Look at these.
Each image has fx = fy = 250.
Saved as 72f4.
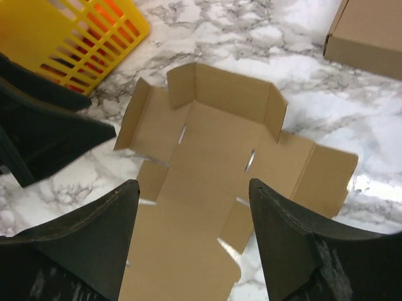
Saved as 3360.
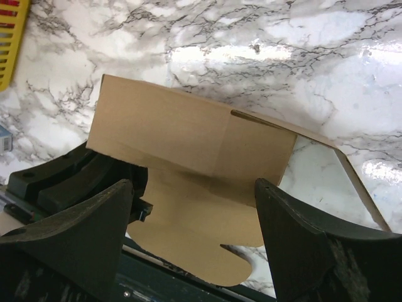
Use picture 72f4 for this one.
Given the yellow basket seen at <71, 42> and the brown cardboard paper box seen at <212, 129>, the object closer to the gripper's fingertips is the brown cardboard paper box.
